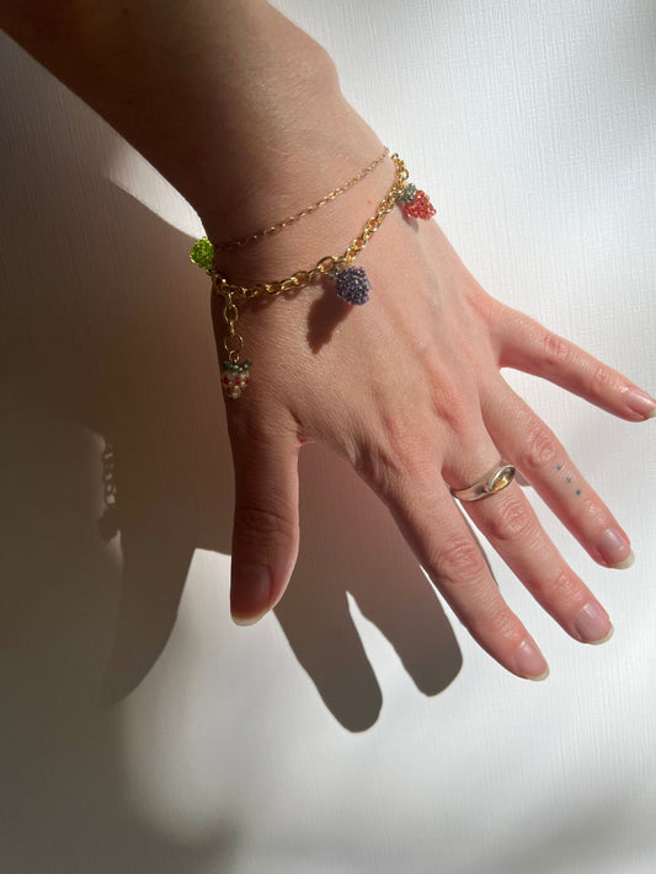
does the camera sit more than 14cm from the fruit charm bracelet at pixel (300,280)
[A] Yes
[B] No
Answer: A
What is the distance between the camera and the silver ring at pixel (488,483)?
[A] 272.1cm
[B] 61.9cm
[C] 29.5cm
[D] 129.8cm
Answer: C
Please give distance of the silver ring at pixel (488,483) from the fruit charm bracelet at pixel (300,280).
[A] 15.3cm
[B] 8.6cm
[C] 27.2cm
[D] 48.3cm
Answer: B
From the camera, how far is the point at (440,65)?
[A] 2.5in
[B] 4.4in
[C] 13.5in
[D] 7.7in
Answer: C
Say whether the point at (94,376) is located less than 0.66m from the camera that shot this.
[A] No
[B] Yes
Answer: B
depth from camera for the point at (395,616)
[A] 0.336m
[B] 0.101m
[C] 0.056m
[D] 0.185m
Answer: A
